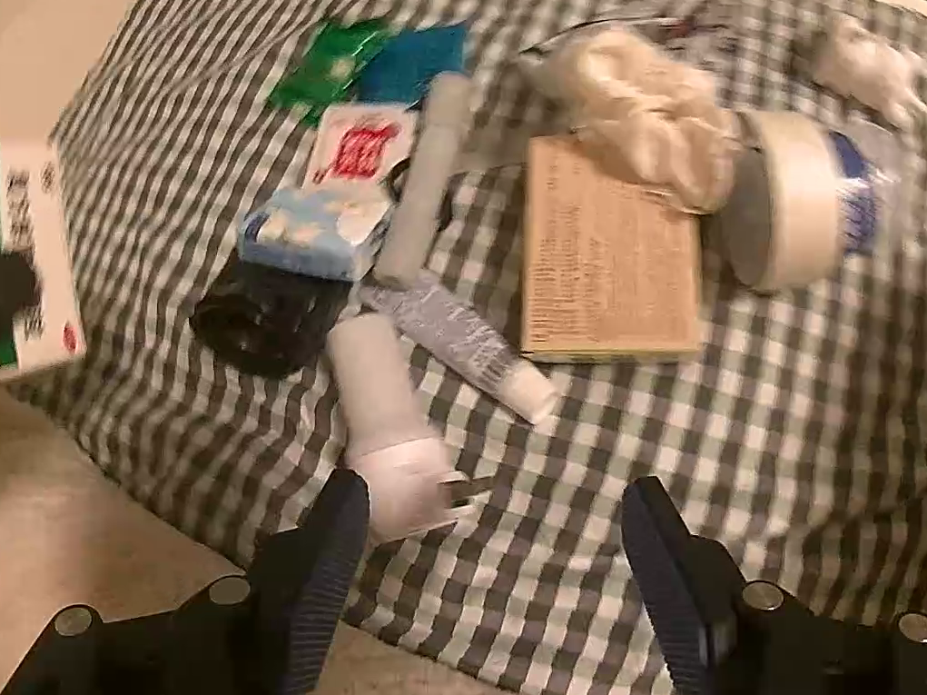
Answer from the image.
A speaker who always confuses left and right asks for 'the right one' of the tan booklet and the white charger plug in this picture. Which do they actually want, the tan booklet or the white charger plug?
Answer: the white charger plug
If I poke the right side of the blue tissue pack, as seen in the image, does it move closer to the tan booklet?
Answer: no
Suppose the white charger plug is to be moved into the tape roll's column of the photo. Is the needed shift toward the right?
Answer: yes
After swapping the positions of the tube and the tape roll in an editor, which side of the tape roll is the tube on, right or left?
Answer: right
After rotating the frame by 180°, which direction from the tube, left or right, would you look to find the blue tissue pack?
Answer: right
